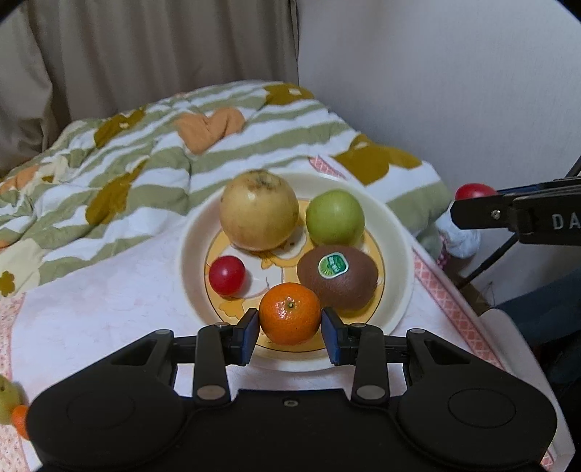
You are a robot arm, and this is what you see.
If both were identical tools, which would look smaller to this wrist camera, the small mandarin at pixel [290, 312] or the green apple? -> the green apple
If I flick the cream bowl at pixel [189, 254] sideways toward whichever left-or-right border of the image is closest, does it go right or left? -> left
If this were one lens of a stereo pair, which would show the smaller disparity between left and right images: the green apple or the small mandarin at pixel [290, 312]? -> the green apple
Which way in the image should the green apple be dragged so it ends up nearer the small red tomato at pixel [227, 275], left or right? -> left
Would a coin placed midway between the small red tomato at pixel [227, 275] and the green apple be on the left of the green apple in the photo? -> yes
